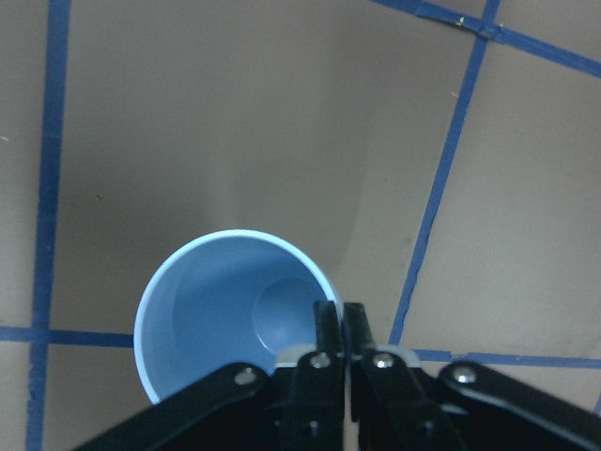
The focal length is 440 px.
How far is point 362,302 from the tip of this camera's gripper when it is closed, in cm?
16.1

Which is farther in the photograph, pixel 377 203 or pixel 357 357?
pixel 377 203

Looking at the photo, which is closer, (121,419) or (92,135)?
(92,135)

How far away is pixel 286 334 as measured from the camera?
0.844 ft

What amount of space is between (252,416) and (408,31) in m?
0.24

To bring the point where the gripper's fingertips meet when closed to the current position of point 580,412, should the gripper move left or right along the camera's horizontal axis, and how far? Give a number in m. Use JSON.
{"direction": "right", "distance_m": 0.046}

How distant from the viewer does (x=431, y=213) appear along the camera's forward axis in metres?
0.31

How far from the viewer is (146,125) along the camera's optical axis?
24.6cm

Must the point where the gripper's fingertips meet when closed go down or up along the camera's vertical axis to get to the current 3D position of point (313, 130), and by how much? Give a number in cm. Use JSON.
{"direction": "up", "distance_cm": 9.6}

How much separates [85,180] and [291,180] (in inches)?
4.66

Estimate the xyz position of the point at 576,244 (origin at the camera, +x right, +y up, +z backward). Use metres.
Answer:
(0.217, -0.017, -0.354)

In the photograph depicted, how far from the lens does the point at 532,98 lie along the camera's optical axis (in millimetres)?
305

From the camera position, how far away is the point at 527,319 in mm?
364

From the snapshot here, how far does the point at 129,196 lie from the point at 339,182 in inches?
5.05

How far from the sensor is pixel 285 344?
25.1 centimetres

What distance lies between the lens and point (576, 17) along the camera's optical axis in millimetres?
296

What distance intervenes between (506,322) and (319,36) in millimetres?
266

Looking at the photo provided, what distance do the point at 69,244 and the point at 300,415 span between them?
8.58 inches

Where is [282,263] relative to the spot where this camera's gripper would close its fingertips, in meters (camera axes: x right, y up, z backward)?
(-0.025, 0.018, -0.066)

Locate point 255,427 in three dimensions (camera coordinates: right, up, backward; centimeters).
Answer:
(-1.0, -3.8, -8.2)

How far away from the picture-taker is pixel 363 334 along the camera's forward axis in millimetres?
134

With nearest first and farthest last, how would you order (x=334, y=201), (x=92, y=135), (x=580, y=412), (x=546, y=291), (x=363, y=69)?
(x=580, y=412), (x=92, y=135), (x=363, y=69), (x=334, y=201), (x=546, y=291)

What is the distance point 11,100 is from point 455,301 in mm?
315

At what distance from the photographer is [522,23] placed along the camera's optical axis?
11.30 inches

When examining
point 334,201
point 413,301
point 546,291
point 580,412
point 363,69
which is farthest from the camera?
point 546,291

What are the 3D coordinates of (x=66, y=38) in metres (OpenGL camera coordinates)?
(-0.124, 0.095, -0.224)

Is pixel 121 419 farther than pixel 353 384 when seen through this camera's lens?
Yes
